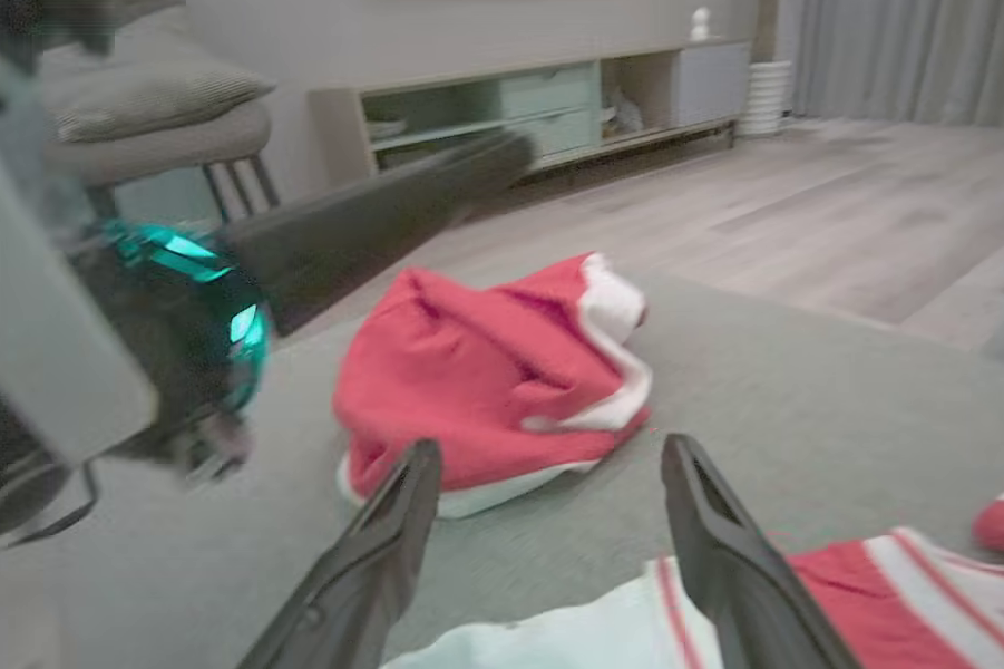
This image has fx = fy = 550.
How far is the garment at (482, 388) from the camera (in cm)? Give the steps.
True size ~ 16.4 cm
Endpoints: (333, 401), (651, 374)
Size in the image = sqrt((651 - 333)**2 + (401 - 374)**2) = 319 px
Depth = focal length * true size / size in the image = 550 * 16.4 / 319 = 28.3 cm
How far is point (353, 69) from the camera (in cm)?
193.0
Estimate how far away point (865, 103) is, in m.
3.136
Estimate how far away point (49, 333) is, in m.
0.087
